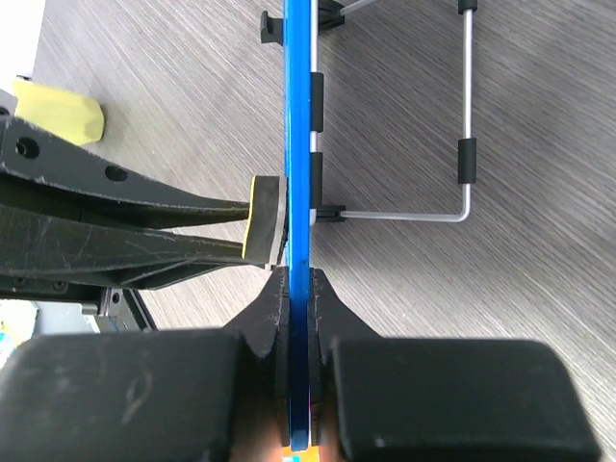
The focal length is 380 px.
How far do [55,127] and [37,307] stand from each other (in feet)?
1.507

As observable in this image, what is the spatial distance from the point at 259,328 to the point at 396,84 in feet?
0.769

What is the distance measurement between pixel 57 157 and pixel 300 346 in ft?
0.389

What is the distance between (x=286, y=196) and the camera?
0.170 meters

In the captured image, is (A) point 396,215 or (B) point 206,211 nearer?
(B) point 206,211

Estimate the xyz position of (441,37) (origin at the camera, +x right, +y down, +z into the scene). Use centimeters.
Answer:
(8.7, -12.7, 24.6)

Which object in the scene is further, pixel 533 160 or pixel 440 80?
pixel 440 80

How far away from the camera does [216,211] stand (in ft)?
0.598

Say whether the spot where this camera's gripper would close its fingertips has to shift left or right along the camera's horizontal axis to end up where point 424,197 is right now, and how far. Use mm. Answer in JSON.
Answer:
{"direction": "right", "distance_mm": 83}

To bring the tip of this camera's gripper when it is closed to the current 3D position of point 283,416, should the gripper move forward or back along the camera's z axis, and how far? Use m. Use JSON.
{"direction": "back", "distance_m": 0.057}

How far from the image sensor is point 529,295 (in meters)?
0.223

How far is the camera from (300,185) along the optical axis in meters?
0.105

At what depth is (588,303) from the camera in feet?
0.674

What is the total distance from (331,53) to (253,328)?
273 mm

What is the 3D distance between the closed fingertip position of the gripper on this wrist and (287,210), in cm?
3.6

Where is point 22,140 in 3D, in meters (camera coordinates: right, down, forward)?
(-0.103, -0.033, 0.134)

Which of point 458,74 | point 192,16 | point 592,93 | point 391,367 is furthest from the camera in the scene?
point 192,16

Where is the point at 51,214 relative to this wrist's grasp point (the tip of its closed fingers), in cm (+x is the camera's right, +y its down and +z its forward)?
(-10.2, -2.5, 0.2)

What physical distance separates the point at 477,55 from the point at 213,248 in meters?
0.199

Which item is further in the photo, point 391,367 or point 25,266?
point 25,266

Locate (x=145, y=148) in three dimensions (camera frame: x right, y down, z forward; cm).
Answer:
(-21.3, -10.6, 48.8)

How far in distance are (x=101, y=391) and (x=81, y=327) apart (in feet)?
2.420

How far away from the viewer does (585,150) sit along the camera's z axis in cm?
20.2

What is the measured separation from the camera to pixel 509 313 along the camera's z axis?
0.231 m

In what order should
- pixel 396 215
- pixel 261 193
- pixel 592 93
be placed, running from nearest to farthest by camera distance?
pixel 261 193 < pixel 592 93 < pixel 396 215

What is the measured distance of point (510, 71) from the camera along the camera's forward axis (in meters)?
0.222

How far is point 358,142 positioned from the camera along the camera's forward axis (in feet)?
0.953
